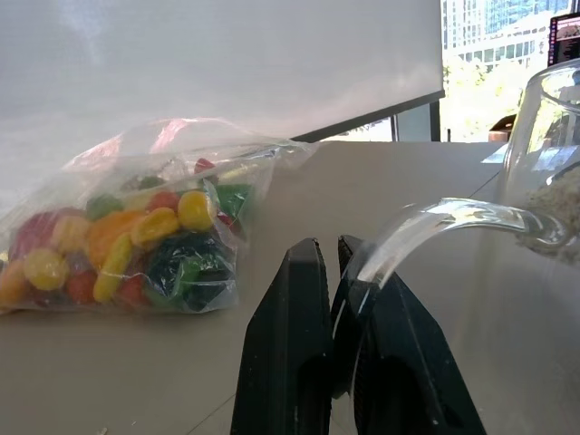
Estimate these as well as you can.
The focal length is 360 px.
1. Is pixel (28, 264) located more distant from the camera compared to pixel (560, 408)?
yes
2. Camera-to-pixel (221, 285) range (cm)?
about 23.8 cm
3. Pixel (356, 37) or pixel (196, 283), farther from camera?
pixel (356, 37)
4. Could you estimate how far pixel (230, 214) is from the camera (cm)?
about 30.0 cm
